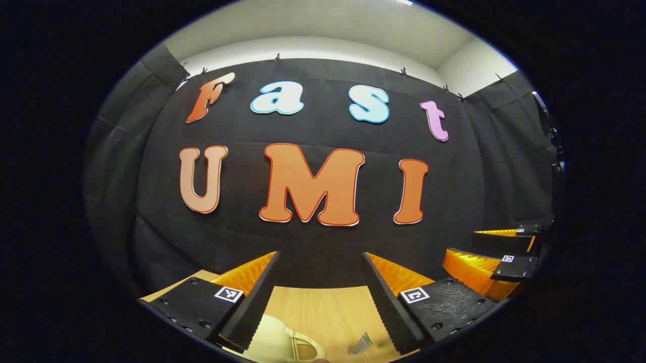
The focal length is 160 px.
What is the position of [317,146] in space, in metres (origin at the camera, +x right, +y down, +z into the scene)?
(-0.018, -0.173, 0.627)

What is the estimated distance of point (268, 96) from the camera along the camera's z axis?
0.634m

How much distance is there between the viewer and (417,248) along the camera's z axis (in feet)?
2.176

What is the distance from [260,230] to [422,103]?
112.6 centimetres

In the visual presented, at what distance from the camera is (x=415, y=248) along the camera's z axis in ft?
2.173

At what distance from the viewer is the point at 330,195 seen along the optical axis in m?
0.610

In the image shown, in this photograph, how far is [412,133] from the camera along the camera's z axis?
68.0cm

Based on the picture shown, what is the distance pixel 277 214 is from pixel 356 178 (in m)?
0.348

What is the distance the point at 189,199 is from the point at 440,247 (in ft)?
4.441

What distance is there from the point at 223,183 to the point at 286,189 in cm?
28.2

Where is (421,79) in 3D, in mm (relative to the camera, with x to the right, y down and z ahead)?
(668, -799, 705)

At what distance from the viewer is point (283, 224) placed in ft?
1.992

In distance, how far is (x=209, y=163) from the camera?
574mm

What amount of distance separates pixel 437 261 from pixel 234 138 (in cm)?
131.2

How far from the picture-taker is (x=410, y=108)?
0.687 meters

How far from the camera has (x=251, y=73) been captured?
0.632 m

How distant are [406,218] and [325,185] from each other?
16.30 inches

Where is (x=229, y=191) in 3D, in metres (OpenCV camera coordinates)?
(-0.382, 0.032, 0.590)
